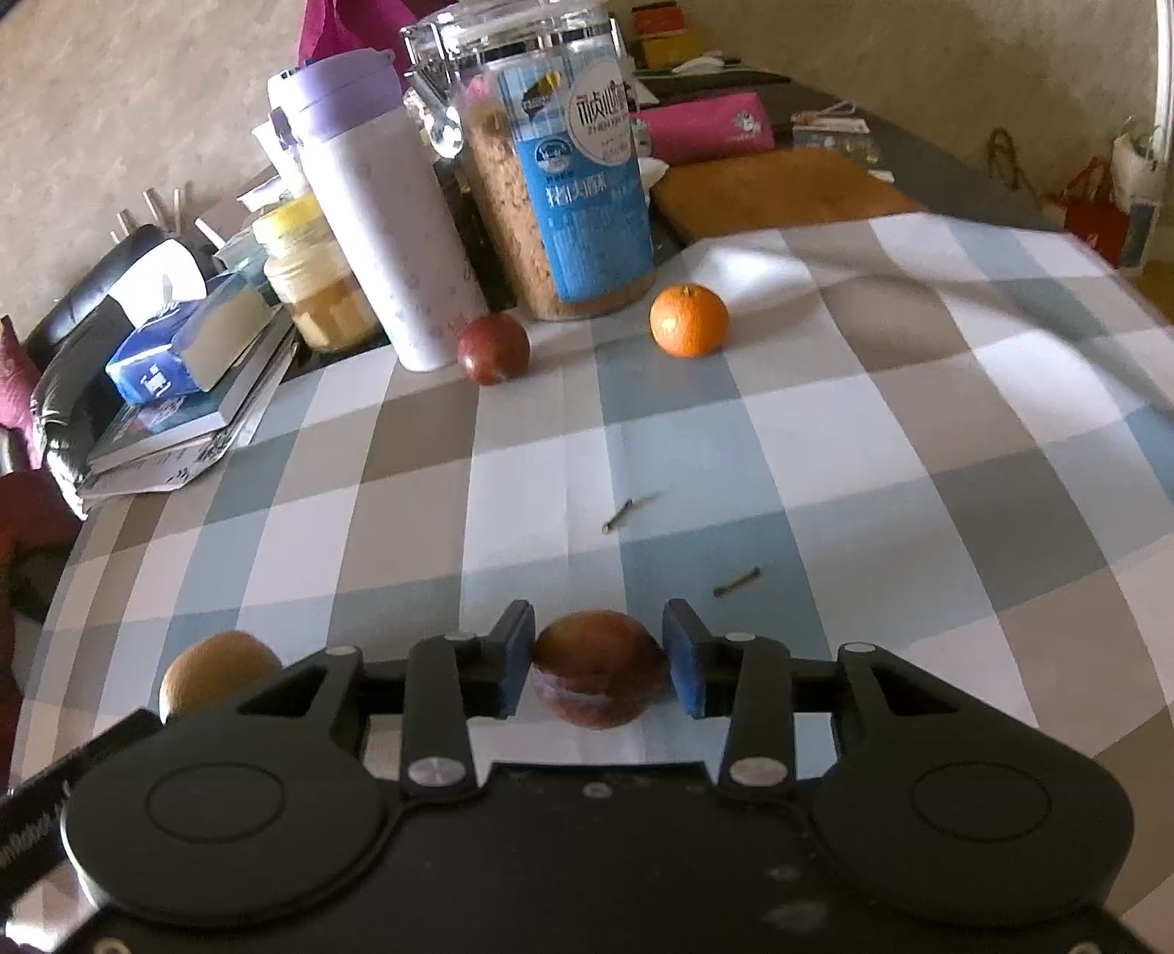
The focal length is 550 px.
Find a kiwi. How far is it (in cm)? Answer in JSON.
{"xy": [217, 672], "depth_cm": 15.4}
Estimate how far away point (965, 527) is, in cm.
17.4
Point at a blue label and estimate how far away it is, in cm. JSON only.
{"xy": [558, 169], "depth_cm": 23.4}
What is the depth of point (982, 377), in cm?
21.6
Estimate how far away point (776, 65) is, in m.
1.027
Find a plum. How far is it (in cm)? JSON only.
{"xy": [494, 349], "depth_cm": 26.4}
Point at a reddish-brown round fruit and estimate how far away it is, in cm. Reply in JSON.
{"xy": [600, 676], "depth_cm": 12.1}
